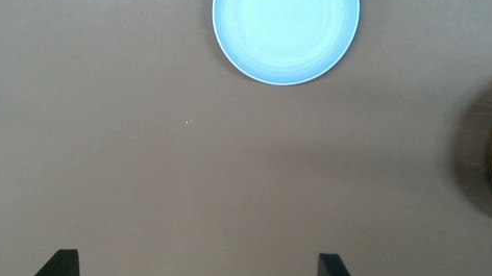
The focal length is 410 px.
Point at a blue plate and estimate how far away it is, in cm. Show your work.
Pixel: (287, 8)
Edges: (212, 10), (360, 10)
Span in the image = 360 − 212 = 148 px
Physical span ≈ 20.1 cm
Distance from the camera = focal length × physical span ÷ span in the image = 410 × 20.1 ÷ 148 = 55.7 cm
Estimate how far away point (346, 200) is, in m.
0.64
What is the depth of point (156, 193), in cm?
65.4
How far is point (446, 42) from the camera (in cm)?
57.0
